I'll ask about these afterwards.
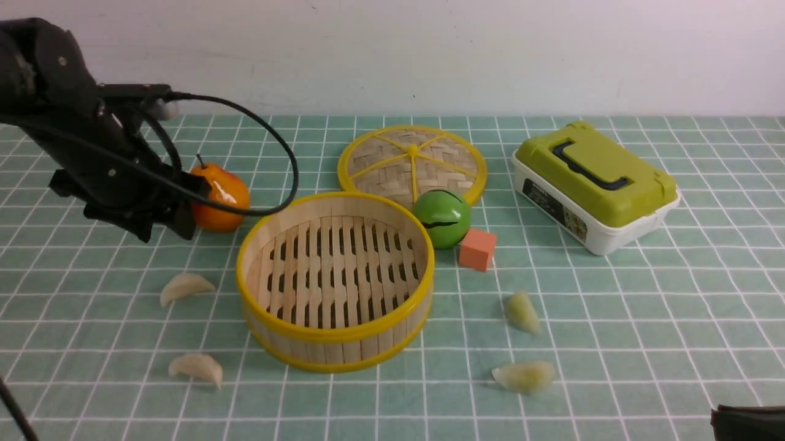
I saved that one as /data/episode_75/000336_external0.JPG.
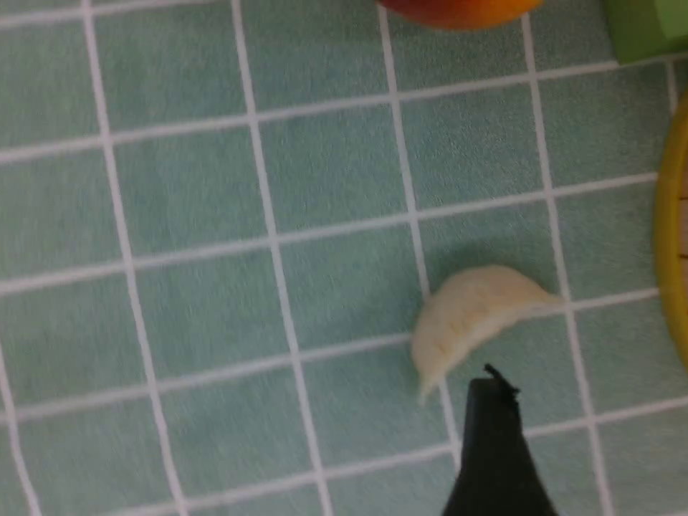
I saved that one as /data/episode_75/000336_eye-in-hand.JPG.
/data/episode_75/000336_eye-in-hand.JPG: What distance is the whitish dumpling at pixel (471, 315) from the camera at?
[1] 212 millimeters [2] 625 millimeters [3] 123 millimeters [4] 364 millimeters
[1] 212 millimeters
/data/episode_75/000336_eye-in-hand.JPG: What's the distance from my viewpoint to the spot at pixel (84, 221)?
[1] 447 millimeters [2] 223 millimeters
[2] 223 millimeters
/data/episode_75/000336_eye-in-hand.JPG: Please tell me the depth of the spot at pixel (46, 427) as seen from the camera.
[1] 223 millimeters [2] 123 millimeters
[1] 223 millimeters
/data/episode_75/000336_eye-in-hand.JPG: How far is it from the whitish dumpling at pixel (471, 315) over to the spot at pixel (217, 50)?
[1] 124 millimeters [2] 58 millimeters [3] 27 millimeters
[1] 124 millimeters
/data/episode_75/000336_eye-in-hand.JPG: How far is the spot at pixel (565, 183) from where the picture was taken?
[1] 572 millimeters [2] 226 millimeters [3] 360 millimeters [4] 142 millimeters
[2] 226 millimeters
